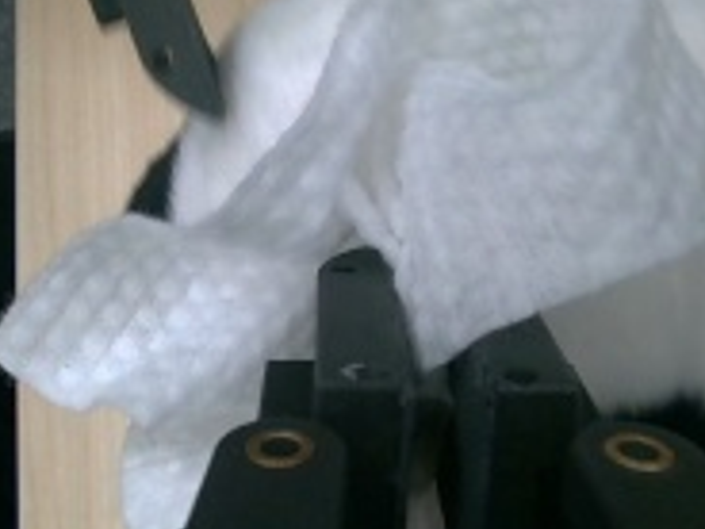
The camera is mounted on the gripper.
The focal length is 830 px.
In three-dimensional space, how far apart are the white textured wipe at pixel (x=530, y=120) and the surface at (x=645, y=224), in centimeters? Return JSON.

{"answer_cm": 1.7}

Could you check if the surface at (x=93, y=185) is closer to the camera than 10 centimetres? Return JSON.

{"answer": false}

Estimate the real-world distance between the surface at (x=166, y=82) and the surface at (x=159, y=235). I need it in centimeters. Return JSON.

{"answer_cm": 2.5}

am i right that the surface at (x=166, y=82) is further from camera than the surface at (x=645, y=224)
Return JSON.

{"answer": true}

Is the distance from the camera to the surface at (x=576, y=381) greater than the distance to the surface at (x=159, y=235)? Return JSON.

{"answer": false}

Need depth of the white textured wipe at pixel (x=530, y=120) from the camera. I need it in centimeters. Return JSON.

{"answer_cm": 9.6}

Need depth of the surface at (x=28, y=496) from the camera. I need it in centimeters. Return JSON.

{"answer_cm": 22.8}

